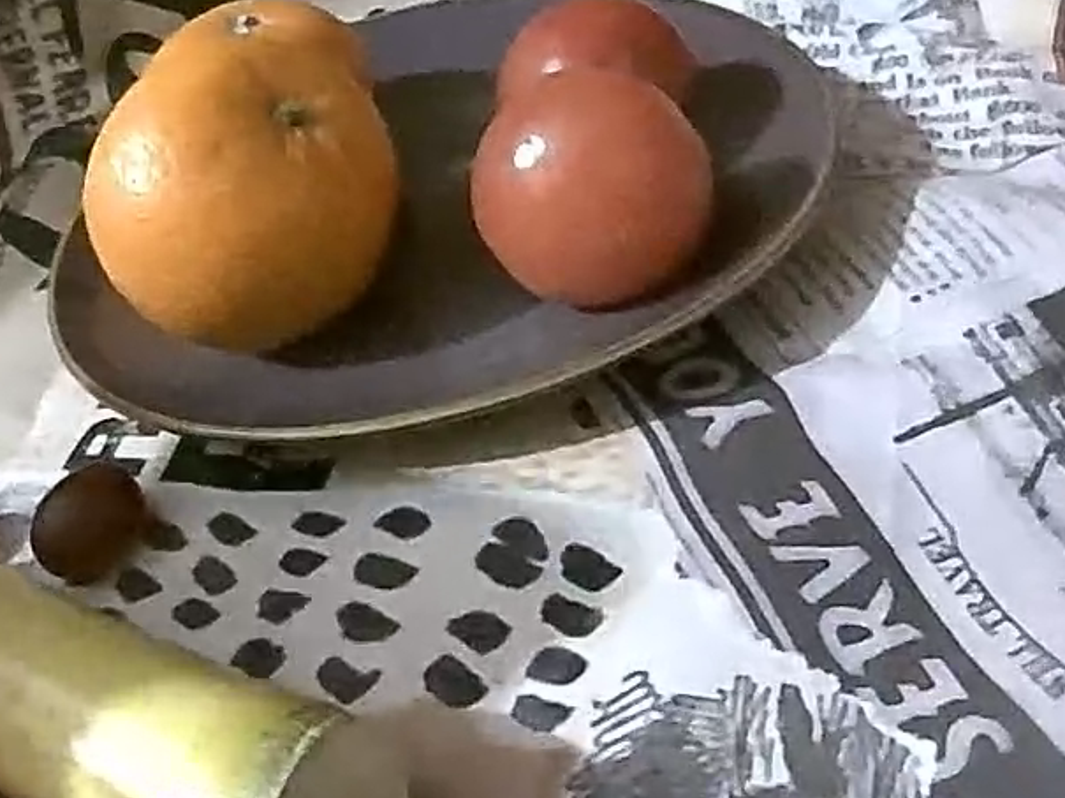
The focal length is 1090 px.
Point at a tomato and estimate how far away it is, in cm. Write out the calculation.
Position in the image: (595, 187)
Edges: (508, 272), (675, 105)
Size in pixels = sqrt((675 - 508)^2 + (272 - 105)^2) = 236 px
True size: about 4.6 cm
Distance from the camera = focal length * true size / size in pixels = 1090 * 4.6 / 236 = 21.2 cm
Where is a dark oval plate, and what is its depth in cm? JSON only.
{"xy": [439, 337], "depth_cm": 22.3}
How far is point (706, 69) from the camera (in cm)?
27.1
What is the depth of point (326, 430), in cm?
18.8
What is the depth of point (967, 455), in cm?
19.3
